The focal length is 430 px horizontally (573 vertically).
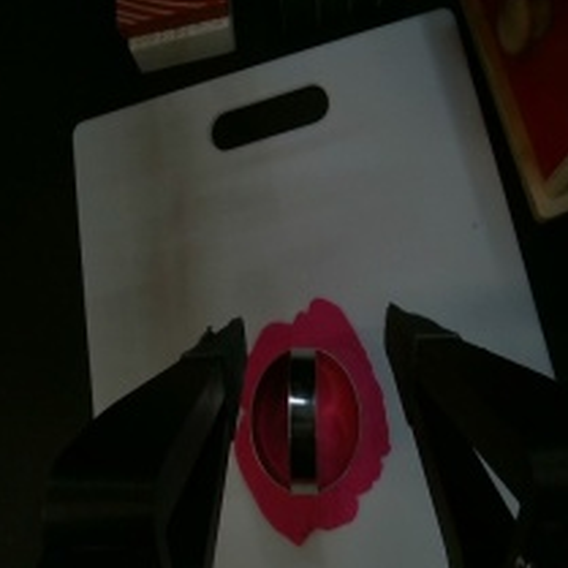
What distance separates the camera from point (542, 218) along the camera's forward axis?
251 millimetres

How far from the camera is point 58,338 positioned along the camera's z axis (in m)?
0.264

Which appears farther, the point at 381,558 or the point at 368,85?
the point at 368,85

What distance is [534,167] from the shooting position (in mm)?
252

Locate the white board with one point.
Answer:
(164, 197)

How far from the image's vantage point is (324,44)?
290 millimetres

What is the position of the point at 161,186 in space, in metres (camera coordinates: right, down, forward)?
(-0.079, -0.048, 0.278)

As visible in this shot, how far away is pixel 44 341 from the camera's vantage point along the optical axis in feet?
0.866

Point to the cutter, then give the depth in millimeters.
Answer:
(300,425), 180 millimeters

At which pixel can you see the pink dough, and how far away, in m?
(357,474), 0.236 m

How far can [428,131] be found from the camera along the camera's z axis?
0.272 meters

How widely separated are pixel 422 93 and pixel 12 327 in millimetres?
285

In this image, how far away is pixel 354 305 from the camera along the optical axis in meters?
0.254

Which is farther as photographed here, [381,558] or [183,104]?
[183,104]

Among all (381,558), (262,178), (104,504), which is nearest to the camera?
(104,504)

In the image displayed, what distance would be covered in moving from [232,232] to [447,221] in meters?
0.134

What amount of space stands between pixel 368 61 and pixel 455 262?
117mm

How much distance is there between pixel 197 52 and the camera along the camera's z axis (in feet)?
0.954

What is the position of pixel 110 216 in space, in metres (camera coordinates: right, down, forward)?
(-0.112, -0.033, 0.277)

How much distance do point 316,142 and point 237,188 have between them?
56 mm
